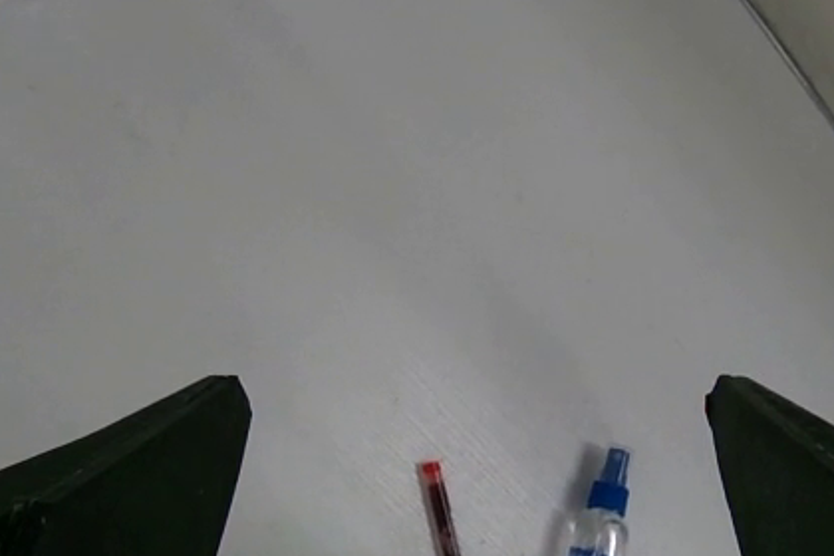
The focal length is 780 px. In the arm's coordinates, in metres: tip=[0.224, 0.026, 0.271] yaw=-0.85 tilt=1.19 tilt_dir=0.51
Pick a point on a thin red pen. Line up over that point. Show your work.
Thin red pen: pixel (429, 469)
Going straight down, the gripper lands at: (249, 464)
Offset right in the image ≈ 0.094 m
Offset up in the image ≈ -0.001 m
Image right, in the arm's axes = (cos(yaw), sin(yaw)) = (cos(-0.85), sin(-0.85)) = (0.660, -0.751)
Image up, in the arm's axes = (-sin(yaw), cos(yaw)) = (0.751, 0.660)
Move = offset right × image right + offset up × image up = 0.094 × (0.660, -0.751) + (-0.001) × (0.751, 0.660) = (0.061, -0.071) m
Target = tip + move = (0.224, 0.026) + (0.061, -0.071) = (0.285, -0.045) m
Length of the move = √(0.061² + (-0.071)²) = 0.094 m
Already lined up (within 0.02 m)? 0.094 ≥ 0.02, so no
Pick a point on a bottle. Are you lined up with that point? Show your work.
Bottle: pixel (596, 549)
Going straight down, the gripper lands at: (249, 464)
Offset right in the image ≈ 0.190 m
Offset up in the image ≈ -0.044 m
Image right, in the arm's axes = (cos(yaw), sin(yaw)) = (cos(-0.85), sin(-0.85)) = (0.660, -0.751)
Image up, in the arm's axes = (-sin(yaw), cos(yaw)) = (0.751, 0.660)
Move = offset right × image right + offset up × image up = 0.190 × (0.660, -0.751) + (-0.044) × (0.751, 0.660) = (0.092, -0.172) m
Target = tip + move = (0.224, 0.026) + (0.092, -0.172) = (0.316, -0.146) m
Length of the move = √(0.092² + (-0.172)²) = 0.195 m
Lined up (within 0.02 m)? 0.195 ≥ 0.02, so no
